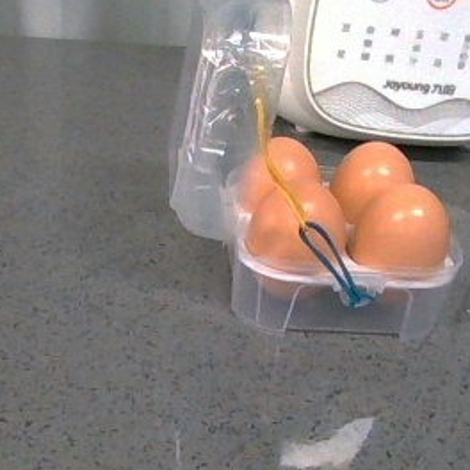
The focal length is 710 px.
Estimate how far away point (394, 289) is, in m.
0.30
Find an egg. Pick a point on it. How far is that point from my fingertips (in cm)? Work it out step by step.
Where the fingertips would meet: at (205, 427), depth ≈ 10.2 cm
Egg: at (403, 223), depth ≈ 30.1 cm
Ahead = object depth - fingertip depth = 30.1 - 10.2 = 19.9 cm
Right of the fingertips ≈ 10.1 cm
Down from the fingertips ≈ -4.4 cm
Total distance = sqrt(ahead^2 + right^2 + down^2) = sqrt(19.9^2 + 10.1^2 + (-4.4)^2) = 22.7 cm
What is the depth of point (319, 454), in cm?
25.8
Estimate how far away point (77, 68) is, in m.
0.66
